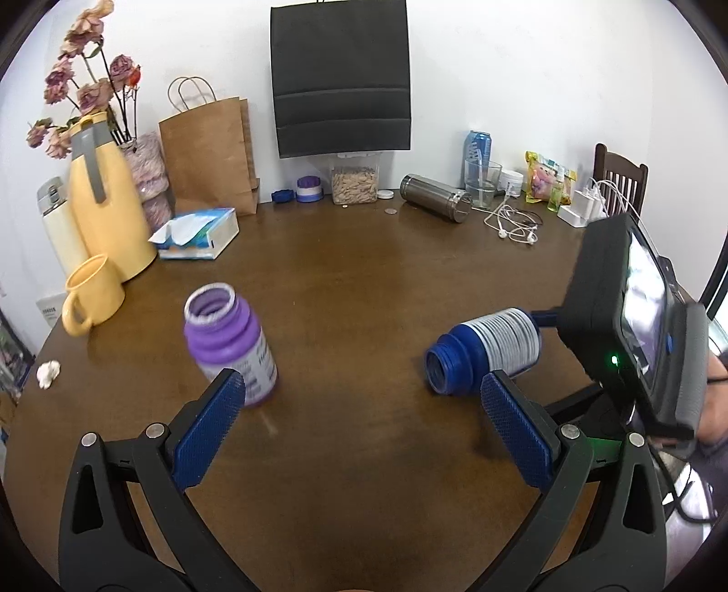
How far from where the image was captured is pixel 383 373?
24.9 cm

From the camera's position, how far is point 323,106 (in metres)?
0.42

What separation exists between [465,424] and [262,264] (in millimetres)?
336

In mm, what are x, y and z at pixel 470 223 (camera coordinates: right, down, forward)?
(210, -130, 506)

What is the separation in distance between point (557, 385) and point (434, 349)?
0.15 metres

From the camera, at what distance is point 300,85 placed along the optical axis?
389 mm

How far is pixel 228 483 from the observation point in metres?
0.16

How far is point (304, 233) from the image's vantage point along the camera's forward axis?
46.8 centimetres

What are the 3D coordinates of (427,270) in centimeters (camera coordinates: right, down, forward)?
(8.9, -2.8, 37.9)

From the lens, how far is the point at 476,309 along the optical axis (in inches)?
12.40

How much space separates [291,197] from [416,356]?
485mm

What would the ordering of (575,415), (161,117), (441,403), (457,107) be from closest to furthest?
1. (575,415)
2. (441,403)
3. (161,117)
4. (457,107)

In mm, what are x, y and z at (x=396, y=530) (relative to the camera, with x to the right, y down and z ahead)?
(24, 164, 138)

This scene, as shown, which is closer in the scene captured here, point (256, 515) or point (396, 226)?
point (256, 515)

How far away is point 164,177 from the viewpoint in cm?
47.4

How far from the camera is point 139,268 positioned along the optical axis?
37.9 centimetres

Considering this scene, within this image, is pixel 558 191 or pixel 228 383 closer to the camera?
pixel 228 383

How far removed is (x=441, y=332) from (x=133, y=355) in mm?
364

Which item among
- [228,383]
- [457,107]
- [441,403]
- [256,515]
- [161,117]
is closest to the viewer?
[228,383]

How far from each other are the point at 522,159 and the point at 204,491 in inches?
37.63

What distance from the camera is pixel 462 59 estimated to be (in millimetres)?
471

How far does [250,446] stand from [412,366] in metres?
0.16

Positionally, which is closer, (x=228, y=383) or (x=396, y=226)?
(x=228, y=383)
